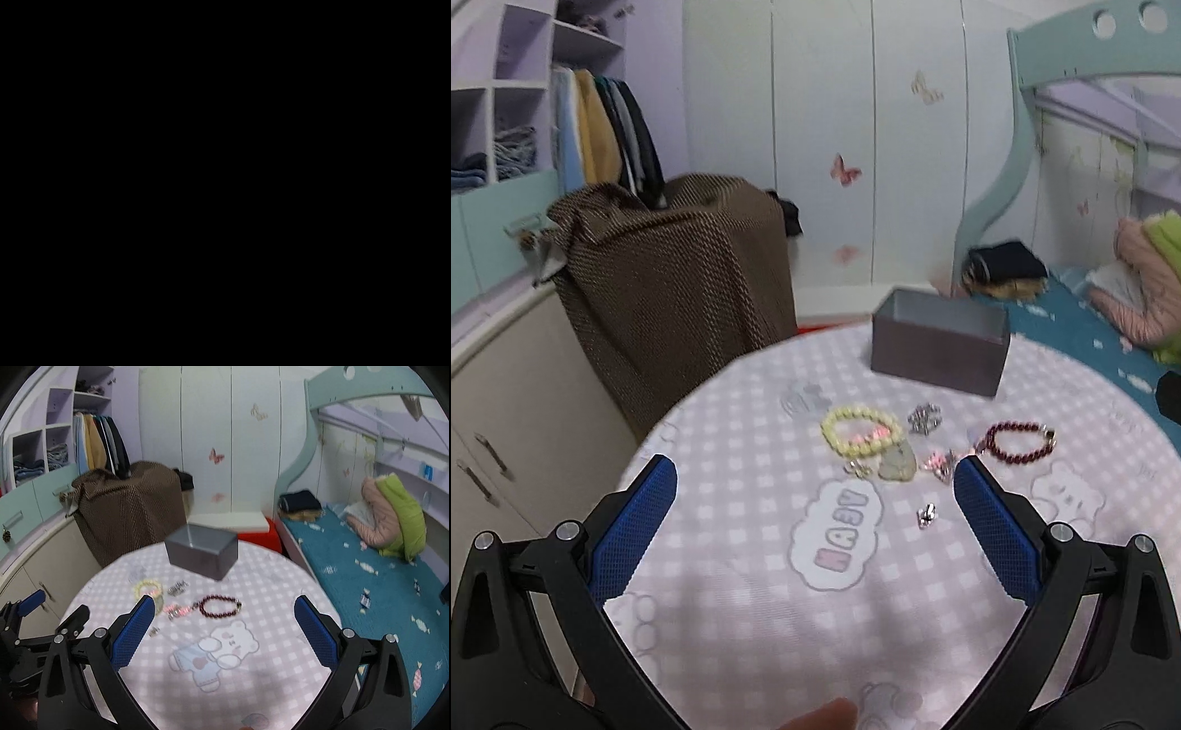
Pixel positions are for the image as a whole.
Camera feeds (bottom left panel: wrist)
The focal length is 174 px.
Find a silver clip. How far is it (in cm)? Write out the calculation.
Position in the image: (178, 588)
Edges: (169, 595), (187, 582)
Size in the image = sqrt((187 - 169)**2 + (595 - 582)**2) = 22 px
Actual size ~ 4.5 cm
Distance from the camera = focal length * actual size / size in the image = 174 * 4.5 / 22 = 35.6 cm
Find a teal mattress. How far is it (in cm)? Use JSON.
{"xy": [365, 579], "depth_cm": 66.6}
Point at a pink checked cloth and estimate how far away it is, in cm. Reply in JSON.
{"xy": [280, 590], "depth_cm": 31.9}
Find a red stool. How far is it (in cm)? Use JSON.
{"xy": [261, 534], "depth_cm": 124.1}
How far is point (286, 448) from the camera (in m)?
1.19
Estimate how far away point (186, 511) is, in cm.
142.6
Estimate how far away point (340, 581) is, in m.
0.68
